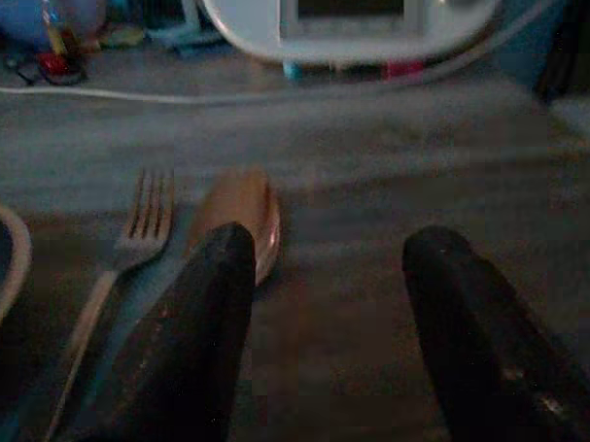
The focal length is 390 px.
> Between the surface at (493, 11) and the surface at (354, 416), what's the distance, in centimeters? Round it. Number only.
34
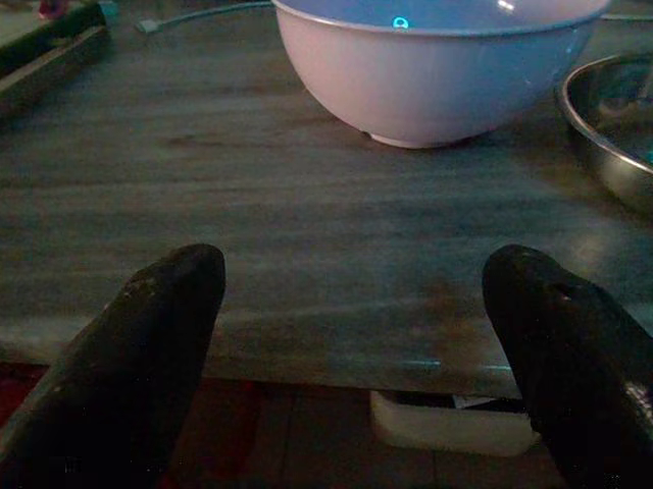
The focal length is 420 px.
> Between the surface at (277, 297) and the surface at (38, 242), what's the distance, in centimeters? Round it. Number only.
11
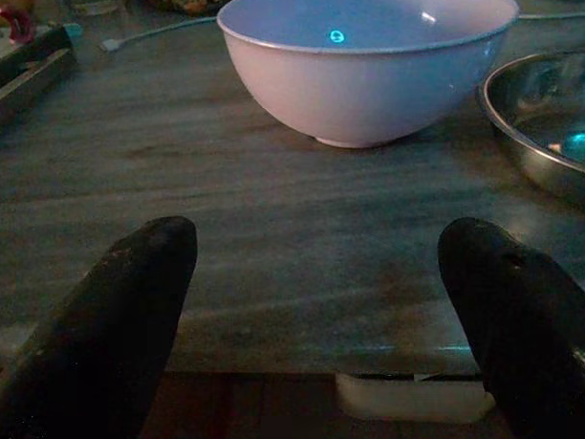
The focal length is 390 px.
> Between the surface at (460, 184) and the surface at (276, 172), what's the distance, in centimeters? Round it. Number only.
9
